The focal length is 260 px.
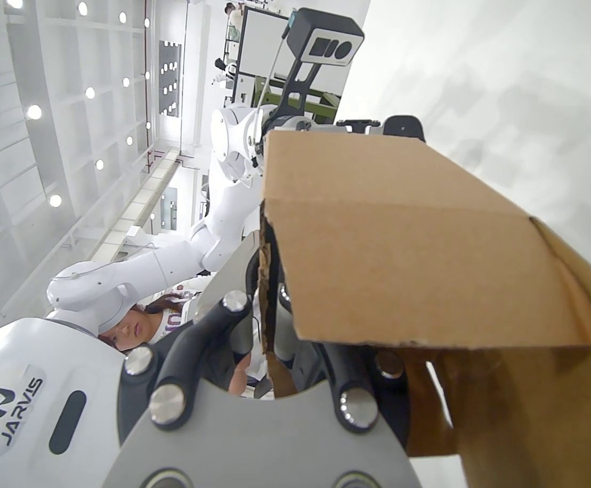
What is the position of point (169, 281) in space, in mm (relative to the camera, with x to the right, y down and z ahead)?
(-261, 77, 516)

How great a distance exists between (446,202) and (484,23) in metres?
0.29

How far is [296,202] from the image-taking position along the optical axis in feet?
0.26

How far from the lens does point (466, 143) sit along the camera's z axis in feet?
0.85

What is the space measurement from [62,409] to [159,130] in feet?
22.73

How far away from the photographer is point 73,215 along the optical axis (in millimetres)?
4276

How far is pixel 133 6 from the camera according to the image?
14.423ft

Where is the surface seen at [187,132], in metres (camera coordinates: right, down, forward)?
(-2.528, -2.637, 5.583)

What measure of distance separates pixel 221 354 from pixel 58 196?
5.78 metres

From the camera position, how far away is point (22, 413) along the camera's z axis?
9.42 inches

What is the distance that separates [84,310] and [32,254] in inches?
202.65

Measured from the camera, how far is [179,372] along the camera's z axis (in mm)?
63

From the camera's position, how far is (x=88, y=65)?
385.9cm

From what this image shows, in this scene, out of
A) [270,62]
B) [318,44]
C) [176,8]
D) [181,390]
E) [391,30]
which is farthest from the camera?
[176,8]

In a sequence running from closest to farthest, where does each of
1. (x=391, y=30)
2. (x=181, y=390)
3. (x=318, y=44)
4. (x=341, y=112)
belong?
1. (x=181, y=390)
2. (x=318, y=44)
3. (x=391, y=30)
4. (x=341, y=112)

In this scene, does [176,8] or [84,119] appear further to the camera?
[176,8]

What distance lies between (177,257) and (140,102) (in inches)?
267.46

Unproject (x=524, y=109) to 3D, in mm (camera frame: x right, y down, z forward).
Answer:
(194, -113, 204)

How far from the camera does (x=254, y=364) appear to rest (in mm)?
853

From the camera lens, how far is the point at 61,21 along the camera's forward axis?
123.26 inches

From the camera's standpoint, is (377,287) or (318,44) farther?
(318,44)

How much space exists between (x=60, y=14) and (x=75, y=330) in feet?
18.68

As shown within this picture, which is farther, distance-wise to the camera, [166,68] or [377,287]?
[166,68]
